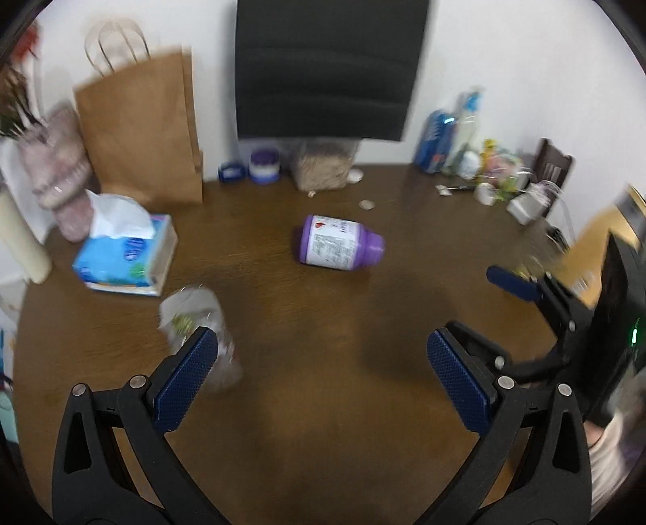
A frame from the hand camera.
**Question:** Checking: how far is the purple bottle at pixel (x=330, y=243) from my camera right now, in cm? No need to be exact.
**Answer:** 29cm

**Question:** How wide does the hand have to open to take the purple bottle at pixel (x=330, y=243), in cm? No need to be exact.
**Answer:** 6cm

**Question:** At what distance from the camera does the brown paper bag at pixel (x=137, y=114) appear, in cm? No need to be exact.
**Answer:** 24cm

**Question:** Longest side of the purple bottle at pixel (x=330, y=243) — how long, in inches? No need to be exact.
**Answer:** 4in

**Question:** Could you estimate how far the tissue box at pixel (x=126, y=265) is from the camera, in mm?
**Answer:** 226mm

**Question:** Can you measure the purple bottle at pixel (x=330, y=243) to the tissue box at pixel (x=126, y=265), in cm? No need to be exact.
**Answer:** 25cm

